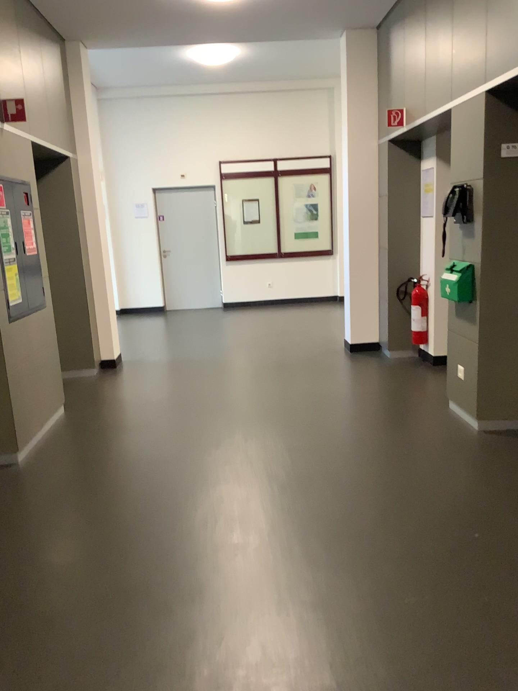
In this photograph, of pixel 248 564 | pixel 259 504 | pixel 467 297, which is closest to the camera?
pixel 248 564

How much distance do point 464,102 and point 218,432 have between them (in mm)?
2636

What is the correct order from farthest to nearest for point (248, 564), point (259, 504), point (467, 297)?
point (467, 297) → point (259, 504) → point (248, 564)

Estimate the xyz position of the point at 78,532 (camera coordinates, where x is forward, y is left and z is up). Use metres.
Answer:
(2.76, 0.87, -0.90)

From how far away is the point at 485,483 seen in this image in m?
3.04

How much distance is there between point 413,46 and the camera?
173 inches

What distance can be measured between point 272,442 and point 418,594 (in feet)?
5.45

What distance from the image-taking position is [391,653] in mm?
1912

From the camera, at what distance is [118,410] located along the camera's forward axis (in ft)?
14.9

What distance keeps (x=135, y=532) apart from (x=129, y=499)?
343 millimetres

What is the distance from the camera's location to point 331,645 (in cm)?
196

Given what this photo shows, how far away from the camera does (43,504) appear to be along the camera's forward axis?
3059 mm

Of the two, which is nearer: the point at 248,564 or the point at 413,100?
the point at 248,564

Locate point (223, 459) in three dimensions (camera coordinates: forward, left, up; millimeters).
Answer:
(3514, 221, -706)

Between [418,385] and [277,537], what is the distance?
2.62 meters

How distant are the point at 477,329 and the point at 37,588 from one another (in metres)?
2.79

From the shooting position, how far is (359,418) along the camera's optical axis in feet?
13.6

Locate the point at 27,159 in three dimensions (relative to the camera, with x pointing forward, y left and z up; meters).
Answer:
(3.90, 1.59, 1.25)

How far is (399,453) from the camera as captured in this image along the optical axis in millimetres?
3482

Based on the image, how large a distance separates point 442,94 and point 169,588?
11.2 ft

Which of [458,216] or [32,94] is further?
[32,94]

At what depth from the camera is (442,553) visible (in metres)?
2.45
